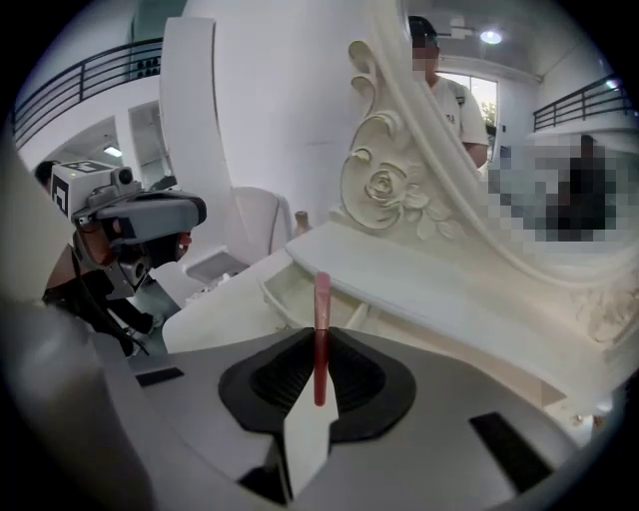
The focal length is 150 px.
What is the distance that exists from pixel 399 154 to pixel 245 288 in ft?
1.23

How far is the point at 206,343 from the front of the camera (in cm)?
20.1

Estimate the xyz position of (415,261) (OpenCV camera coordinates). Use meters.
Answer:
(0.150, 0.012, 0.218)

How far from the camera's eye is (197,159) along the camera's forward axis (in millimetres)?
543

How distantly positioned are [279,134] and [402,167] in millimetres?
356

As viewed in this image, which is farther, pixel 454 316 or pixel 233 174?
pixel 233 174

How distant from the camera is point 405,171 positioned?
0.589 feet

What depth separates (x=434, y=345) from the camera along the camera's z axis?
0.19 metres

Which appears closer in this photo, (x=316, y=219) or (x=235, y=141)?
(x=316, y=219)

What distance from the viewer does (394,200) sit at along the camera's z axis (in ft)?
0.66

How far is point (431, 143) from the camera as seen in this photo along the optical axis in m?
0.13

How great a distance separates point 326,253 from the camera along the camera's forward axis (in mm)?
241

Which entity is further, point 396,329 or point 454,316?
point 396,329

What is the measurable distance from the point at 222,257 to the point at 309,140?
2.615 feet

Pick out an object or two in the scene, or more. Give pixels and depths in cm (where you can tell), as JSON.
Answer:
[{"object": "drawer", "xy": [296, 286], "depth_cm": 27.9}, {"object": "tube", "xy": [321, 316]}]

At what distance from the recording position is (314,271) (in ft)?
0.69

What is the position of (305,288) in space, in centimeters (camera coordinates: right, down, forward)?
(-3.2, 6.6, 28.3)

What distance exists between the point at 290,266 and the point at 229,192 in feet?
2.52
